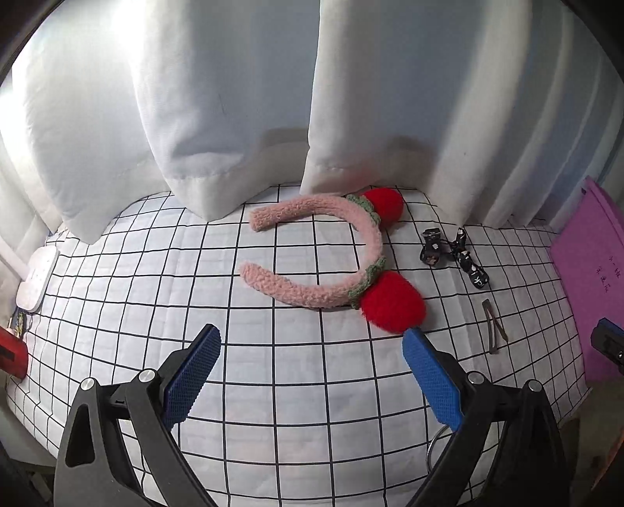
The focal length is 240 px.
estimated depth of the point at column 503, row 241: 307 millimetres
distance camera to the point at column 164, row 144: 210 millimetres
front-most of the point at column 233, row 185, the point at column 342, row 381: The point at column 342, row 381
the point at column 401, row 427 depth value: 171 millimetres
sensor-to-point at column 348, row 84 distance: 179 millimetres
